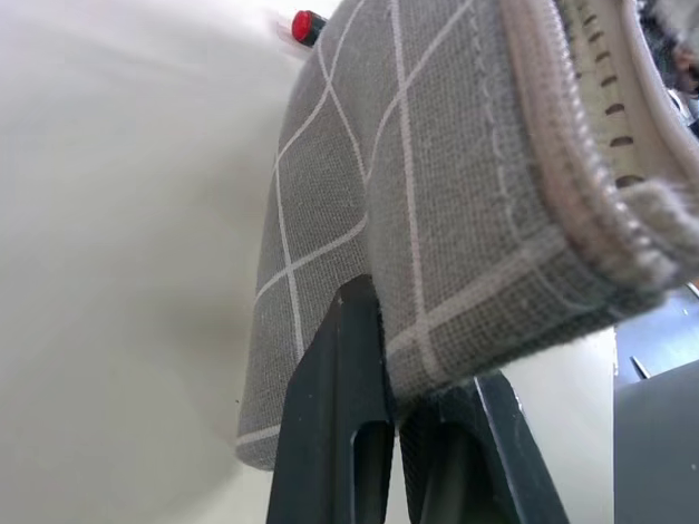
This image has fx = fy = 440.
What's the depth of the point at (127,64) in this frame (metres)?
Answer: 0.221
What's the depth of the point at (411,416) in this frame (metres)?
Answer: 0.063
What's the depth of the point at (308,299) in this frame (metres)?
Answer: 0.111
